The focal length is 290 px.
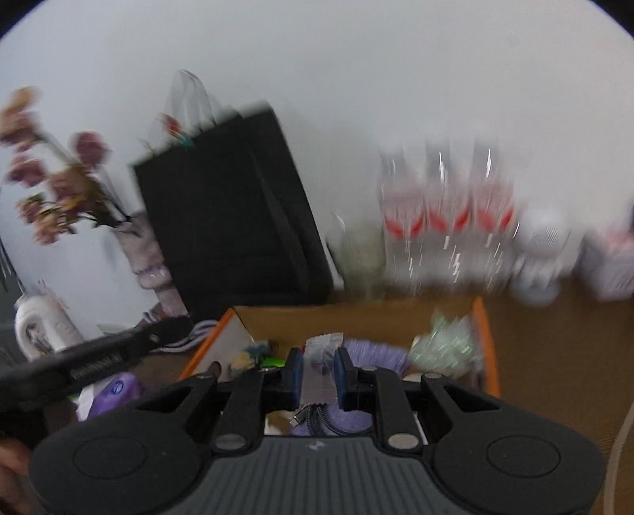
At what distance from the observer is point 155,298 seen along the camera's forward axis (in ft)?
2.52

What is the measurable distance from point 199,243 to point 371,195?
10.50 inches

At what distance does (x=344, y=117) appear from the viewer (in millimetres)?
352

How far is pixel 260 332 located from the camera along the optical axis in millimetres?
413

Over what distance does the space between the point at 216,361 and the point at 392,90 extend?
42.3cm

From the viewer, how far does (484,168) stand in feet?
1.01

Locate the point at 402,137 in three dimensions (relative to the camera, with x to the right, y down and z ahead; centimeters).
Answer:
(11.2, -19.6, 34.5)

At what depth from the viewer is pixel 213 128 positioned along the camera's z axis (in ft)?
1.02

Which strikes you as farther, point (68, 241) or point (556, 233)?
point (68, 241)

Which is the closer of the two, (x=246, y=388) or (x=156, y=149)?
(x=246, y=388)

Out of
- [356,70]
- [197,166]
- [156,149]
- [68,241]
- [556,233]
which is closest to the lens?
[556,233]

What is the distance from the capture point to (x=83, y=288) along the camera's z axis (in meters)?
0.97

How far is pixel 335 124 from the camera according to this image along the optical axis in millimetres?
362

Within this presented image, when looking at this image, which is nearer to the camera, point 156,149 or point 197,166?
point 197,166

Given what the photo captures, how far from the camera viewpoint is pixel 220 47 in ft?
1.06

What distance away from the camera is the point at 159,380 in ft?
1.40

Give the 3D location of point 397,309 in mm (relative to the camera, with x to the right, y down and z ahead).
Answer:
(89, 26, 322)

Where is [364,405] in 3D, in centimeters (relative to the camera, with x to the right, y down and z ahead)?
(1.6, 4.0, 9.3)

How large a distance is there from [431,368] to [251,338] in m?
0.27

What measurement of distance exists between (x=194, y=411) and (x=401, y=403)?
0.180ft

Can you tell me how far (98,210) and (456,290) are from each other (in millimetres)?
648

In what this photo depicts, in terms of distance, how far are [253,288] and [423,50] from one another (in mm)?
413

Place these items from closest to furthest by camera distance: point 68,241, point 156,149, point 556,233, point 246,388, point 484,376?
point 246,388 → point 484,376 → point 556,233 → point 156,149 → point 68,241
